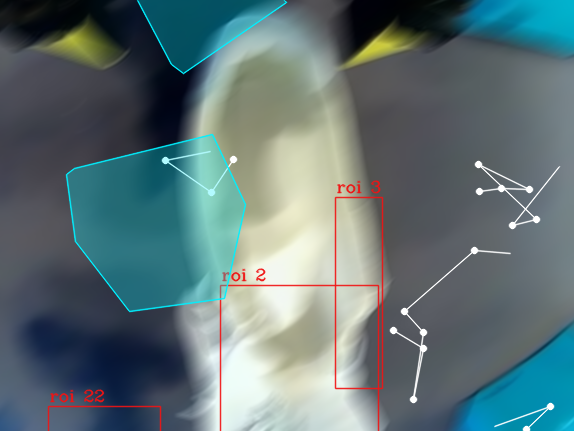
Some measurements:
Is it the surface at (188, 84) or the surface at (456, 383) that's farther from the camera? The surface at (456, 383).
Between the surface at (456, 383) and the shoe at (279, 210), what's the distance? Roughly 29.6 cm.
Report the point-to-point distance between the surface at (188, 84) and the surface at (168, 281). Roughly 14.9 cm.
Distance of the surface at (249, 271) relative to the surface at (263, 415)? Roughly 11.2 cm.
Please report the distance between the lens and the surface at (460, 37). Roughly 22.8 cm.
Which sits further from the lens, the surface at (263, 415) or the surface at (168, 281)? The surface at (168, 281).
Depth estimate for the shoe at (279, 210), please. Roughly 21.6 cm.
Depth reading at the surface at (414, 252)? Roughly 24.4 cm.
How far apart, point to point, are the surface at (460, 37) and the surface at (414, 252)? Roughly 20.5 cm.
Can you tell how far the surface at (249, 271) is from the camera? Roughly 20.9 cm.
